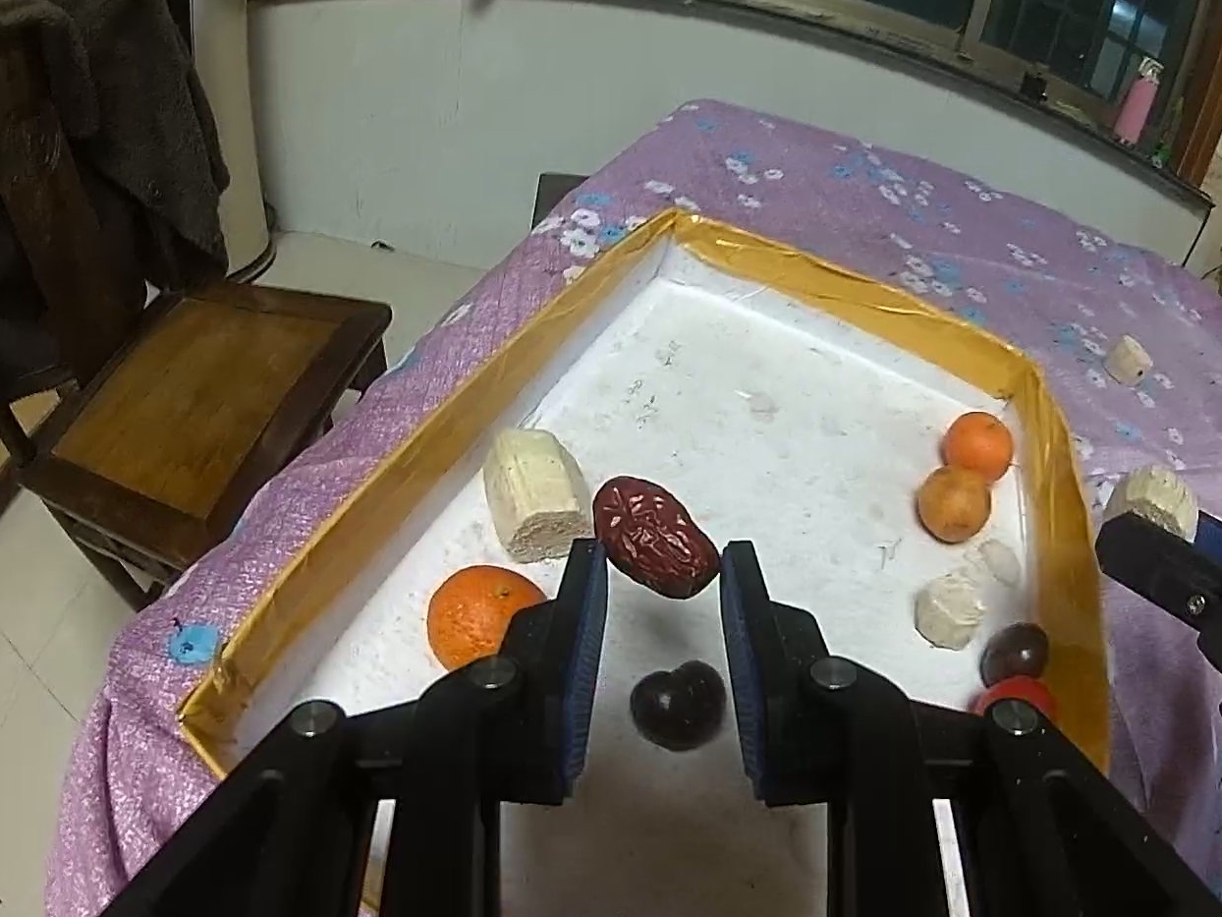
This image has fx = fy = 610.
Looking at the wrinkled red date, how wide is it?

Roughly 18 mm

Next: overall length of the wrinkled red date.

Roughly 29 mm

